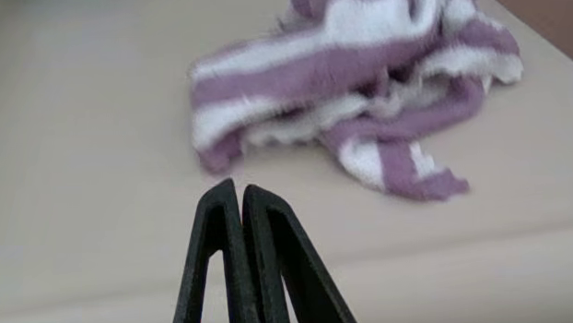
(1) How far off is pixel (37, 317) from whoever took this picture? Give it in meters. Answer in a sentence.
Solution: It's about 0.235 m away.
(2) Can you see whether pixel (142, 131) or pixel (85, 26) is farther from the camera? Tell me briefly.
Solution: Looks like pixel (85, 26).
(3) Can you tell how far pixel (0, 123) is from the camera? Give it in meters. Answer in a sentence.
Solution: It's 0.367 m away.
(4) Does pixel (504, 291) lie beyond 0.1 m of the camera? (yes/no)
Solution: Yes
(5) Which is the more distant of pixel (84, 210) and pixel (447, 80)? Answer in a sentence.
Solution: The farther one is pixel (447, 80).
